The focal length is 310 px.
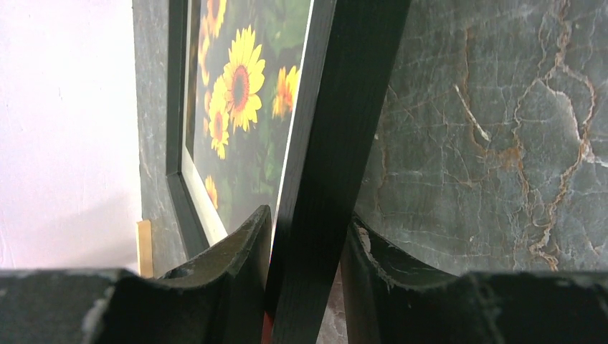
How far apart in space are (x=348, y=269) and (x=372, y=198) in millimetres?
122

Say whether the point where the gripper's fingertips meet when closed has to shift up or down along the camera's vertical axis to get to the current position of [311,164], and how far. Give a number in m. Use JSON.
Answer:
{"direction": "up", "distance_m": 0.021}

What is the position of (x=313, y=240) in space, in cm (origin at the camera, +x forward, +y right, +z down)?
(10.6, 0.2, 2.3)

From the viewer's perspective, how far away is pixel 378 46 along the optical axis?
88mm

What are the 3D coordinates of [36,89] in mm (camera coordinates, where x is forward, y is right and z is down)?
(466, -412, -127)

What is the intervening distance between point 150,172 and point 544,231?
54.7cm

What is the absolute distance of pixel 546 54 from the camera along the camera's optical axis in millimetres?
133

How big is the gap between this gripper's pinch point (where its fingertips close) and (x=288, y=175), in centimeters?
4.9

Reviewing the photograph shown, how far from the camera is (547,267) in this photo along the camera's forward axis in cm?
14.4

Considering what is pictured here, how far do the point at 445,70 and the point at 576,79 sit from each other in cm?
5.5

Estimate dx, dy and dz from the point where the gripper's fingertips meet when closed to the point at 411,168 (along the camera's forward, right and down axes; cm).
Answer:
(3.7, 6.3, -2.1)

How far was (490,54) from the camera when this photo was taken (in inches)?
5.84

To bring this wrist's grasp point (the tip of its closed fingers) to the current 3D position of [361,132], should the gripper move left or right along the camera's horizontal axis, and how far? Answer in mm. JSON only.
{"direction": "right", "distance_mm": 18}

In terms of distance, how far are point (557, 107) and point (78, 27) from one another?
23.89 inches

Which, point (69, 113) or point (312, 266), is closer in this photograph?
point (312, 266)

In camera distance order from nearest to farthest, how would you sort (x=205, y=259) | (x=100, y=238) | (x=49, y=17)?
(x=205, y=259) → (x=49, y=17) → (x=100, y=238)

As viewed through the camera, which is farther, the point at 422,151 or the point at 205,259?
the point at 422,151

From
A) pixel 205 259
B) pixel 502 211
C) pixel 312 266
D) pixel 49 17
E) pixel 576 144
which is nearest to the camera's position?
pixel 205 259

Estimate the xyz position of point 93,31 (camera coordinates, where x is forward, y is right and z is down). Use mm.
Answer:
(487, -342, -225)

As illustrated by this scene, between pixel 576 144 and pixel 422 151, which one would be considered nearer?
pixel 576 144

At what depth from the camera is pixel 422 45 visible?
17.1cm

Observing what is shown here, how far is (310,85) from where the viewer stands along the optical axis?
0.092m

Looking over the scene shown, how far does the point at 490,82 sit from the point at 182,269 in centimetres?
15.6

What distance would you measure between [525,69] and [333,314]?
0.216 metres

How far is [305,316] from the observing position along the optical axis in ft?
0.383

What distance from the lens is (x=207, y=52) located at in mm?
307

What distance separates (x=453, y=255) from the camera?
0.176 meters
